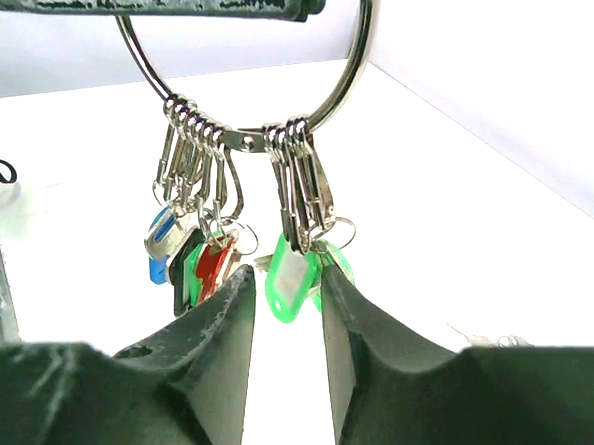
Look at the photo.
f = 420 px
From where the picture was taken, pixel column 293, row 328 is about 385 millimetres away.
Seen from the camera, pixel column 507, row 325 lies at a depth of 434 millimetres.
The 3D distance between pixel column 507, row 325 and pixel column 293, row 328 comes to 228 millimetres.
